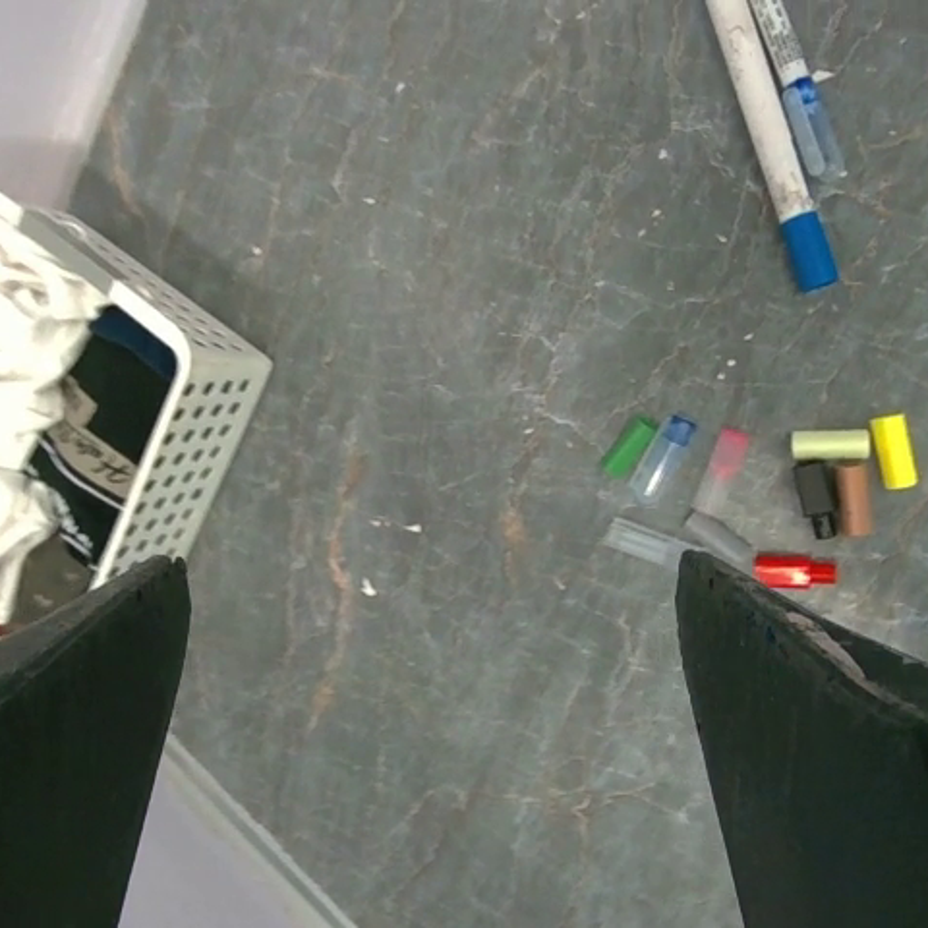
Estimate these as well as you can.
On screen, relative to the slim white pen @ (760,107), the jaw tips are lower.
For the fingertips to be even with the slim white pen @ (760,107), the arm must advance 25.8 cm.
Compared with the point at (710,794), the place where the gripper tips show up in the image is higher.
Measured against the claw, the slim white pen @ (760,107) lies right.
